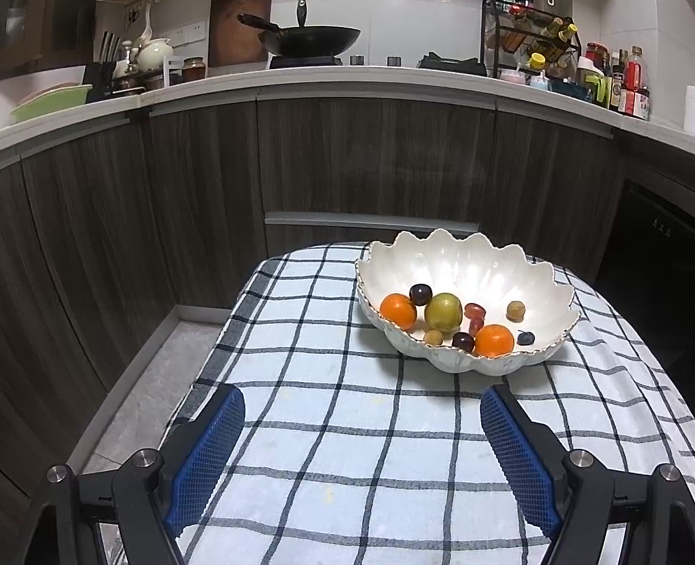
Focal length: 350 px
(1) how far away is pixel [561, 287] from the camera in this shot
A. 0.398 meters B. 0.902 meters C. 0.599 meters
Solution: A
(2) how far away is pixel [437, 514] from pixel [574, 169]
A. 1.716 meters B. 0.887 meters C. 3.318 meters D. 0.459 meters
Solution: B
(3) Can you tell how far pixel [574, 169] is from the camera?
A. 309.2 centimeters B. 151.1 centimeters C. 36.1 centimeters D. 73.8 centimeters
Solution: D
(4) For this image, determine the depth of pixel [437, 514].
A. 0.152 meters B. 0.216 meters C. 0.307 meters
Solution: B
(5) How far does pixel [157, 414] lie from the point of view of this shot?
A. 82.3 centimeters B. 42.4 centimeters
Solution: A
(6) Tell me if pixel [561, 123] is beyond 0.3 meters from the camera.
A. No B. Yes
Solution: B
